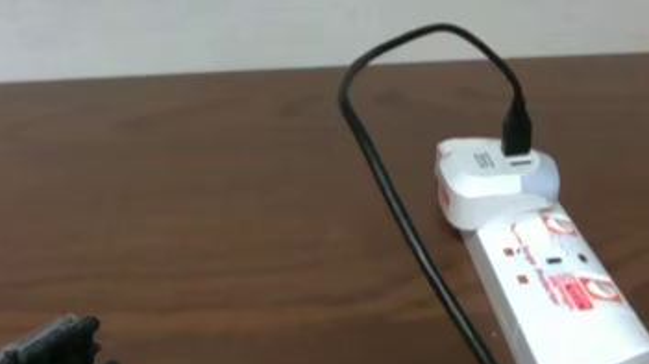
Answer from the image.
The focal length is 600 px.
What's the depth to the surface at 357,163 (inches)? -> Around 17.7in.
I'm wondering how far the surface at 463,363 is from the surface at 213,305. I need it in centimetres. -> 13.8cm or so.
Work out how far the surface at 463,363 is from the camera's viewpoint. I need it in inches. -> It's about 11.6in away.
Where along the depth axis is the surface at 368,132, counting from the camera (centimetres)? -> I'd say 49.1cm.
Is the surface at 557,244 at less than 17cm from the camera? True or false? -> false
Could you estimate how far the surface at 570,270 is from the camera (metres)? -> Maybe 0.311m.
